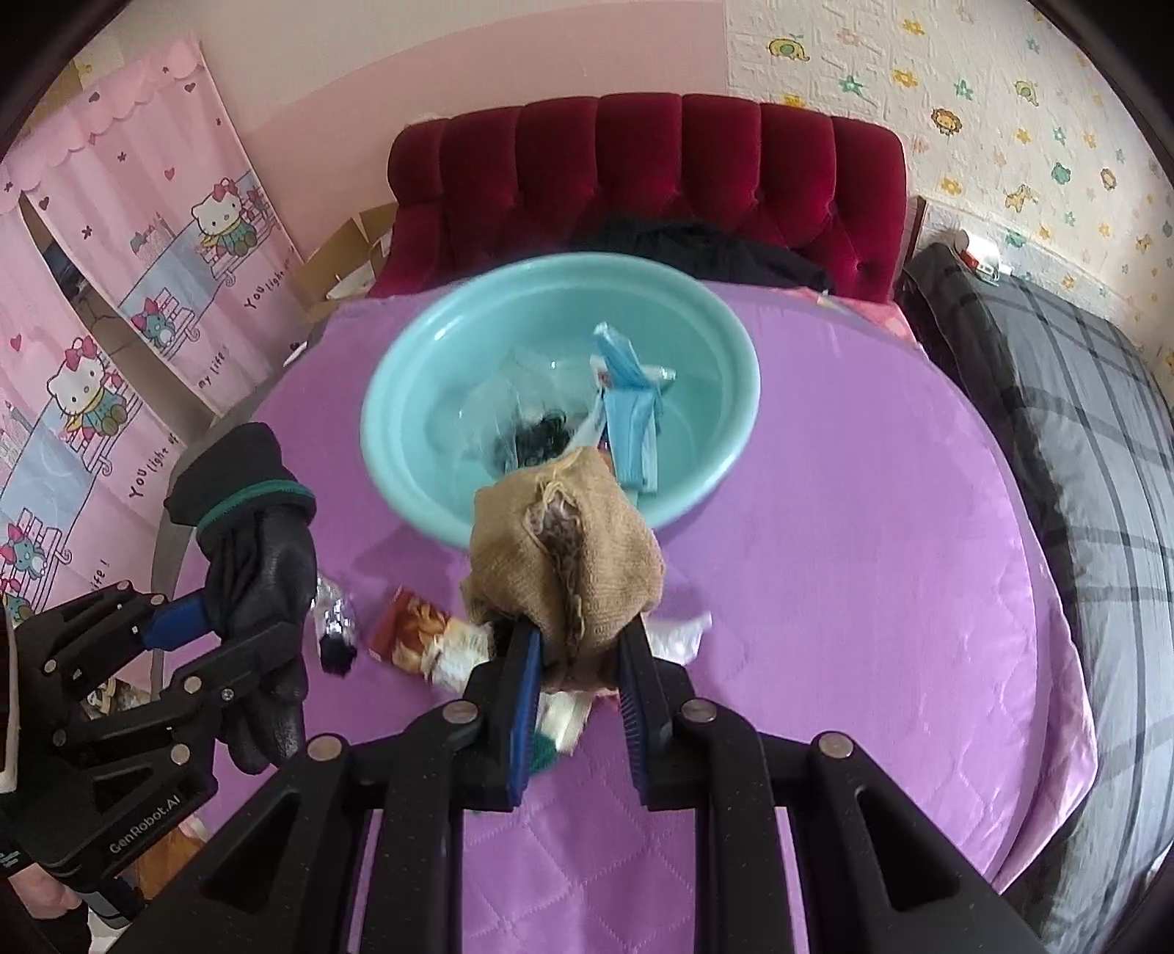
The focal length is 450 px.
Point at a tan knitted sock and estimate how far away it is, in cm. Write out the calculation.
Position in the image: (560, 551)
Edges: (499, 481), (613, 655)
Apparent size = sqrt((613 - 499)^2 + (655 - 481)^2) = 208 px
Physical size ≈ 5.7 cm
Distance = focal length * physical size / apparent size = 450 * 5.7 / 208 = 12.3 cm
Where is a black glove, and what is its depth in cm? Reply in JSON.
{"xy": [250, 514], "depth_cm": 13.3}
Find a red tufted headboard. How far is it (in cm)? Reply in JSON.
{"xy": [491, 187], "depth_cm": 83.7}
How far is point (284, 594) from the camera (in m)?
0.136
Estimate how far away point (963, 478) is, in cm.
27.8
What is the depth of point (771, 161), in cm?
68.1
